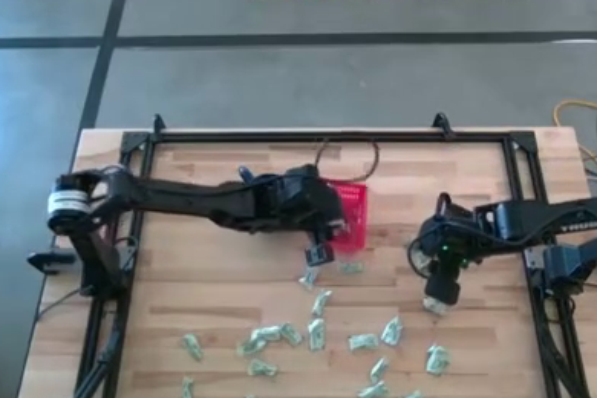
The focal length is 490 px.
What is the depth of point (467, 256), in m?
0.837
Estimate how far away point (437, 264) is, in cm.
91.0
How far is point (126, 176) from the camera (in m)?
0.688
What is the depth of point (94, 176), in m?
0.694
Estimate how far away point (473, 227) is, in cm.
77.3
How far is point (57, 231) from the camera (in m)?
0.684
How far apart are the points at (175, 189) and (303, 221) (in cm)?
23.1
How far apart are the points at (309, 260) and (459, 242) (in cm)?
26.9
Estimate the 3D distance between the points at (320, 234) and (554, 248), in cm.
43.9
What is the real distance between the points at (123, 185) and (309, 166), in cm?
34.3
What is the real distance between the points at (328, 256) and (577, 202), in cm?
40.7
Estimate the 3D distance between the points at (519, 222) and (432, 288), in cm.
20.2
